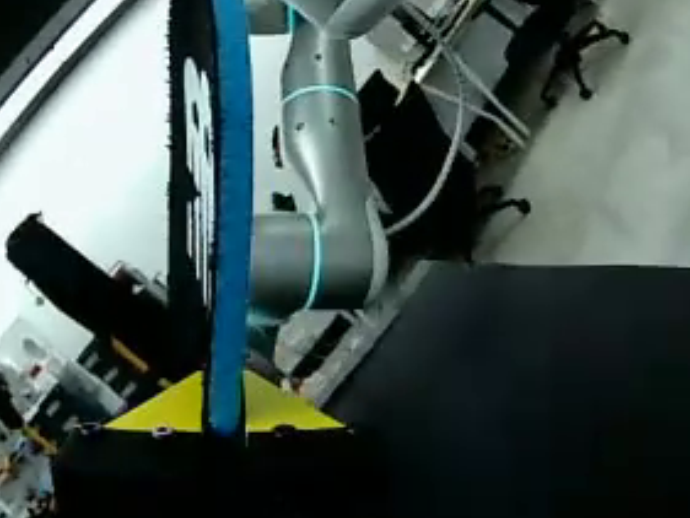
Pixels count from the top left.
Find how much deeper the surface at (109,371) is than the surface at (622,121) in this image.
Answer:
about 0.47 m
Find how much deeper the surface at (526,60) is than the surface at (639,209) in this image.
Answer:
about 0.92 m
Find how much deeper the surface at (573,251) is than the surface at (543,430) in this image.
Answer:
about 1.50 m
Camera distance of the surface at (524,234)?
Answer:
about 2.40 m
Quick check: how far is the surface at (109,371) from the surface at (526,60)?
Answer:
about 2.91 m
